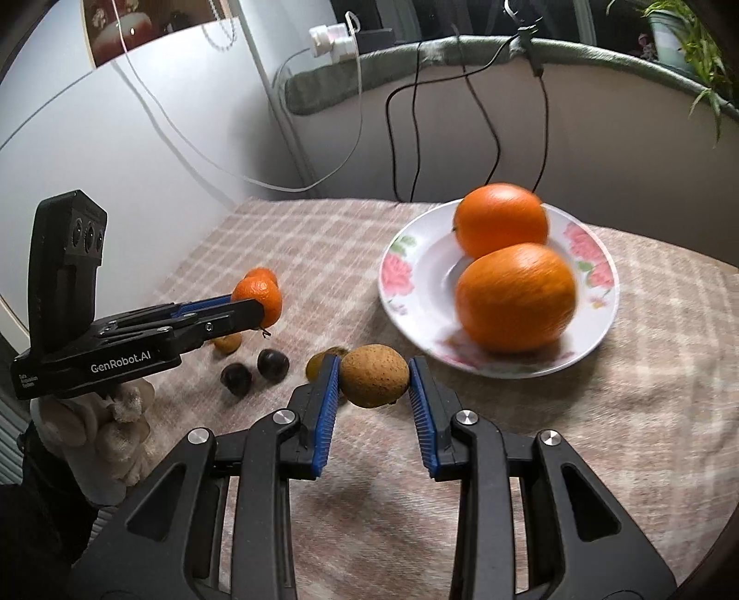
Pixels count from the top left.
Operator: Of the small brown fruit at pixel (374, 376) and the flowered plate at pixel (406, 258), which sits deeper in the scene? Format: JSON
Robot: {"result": "flowered plate"}
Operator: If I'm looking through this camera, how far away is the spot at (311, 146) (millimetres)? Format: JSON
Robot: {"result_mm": 522}
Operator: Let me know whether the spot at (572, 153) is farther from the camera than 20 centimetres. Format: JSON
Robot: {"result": true}
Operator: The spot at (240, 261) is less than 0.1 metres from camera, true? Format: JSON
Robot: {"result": false}
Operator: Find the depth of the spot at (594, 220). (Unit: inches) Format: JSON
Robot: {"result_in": 12.9}
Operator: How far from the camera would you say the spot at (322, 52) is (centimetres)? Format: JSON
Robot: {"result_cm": 33.3}
